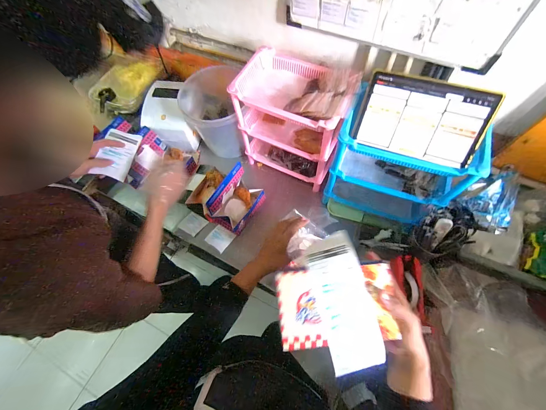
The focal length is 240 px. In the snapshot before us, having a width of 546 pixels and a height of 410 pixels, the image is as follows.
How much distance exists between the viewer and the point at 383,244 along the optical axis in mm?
712

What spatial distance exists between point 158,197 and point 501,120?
34.52 inches

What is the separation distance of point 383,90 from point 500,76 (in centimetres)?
28.8

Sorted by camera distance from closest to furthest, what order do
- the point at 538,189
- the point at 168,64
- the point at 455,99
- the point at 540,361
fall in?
the point at 455,99 < the point at 540,361 < the point at 538,189 < the point at 168,64

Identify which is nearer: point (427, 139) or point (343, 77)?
point (427, 139)

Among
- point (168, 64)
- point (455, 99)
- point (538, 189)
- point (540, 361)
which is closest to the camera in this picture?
point (455, 99)

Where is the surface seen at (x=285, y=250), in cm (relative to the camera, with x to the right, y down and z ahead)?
(2.9, 10.3, 53.6)

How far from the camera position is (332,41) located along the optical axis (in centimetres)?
63.5

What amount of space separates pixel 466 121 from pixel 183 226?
0.818 meters

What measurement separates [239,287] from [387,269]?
28.7 cm

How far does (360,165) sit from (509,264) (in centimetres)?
44.3

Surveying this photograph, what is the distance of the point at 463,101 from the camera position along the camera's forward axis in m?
0.490

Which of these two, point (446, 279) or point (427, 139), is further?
point (446, 279)

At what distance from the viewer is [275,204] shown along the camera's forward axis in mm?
953

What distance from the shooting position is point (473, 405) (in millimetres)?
527

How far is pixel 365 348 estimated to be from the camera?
35.7cm

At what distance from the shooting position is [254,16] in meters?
0.679

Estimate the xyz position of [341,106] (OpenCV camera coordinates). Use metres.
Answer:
(0.165, -0.236, 0.570)

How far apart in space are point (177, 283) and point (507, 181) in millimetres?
952

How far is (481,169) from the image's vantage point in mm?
480

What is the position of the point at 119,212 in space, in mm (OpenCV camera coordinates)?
(-579, 28, 895)

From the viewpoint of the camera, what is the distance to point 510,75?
0.541m
